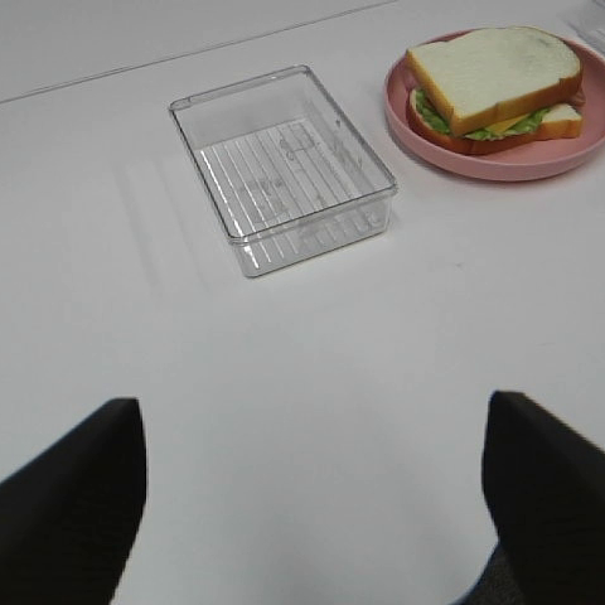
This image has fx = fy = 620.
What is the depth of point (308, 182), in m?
0.54
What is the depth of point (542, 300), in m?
0.44
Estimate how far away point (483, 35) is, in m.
0.57
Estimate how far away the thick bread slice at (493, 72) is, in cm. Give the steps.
Actual size ~ 13.5 cm
Endpoints: (426, 94), (570, 48)
Size in pixels = sqrt((570 - 426)**2 + (94 - 48)**2) = 151 px
Depth = focal length * actual size / size in pixels = 620 * 13.5 / 151 = 55.4 cm
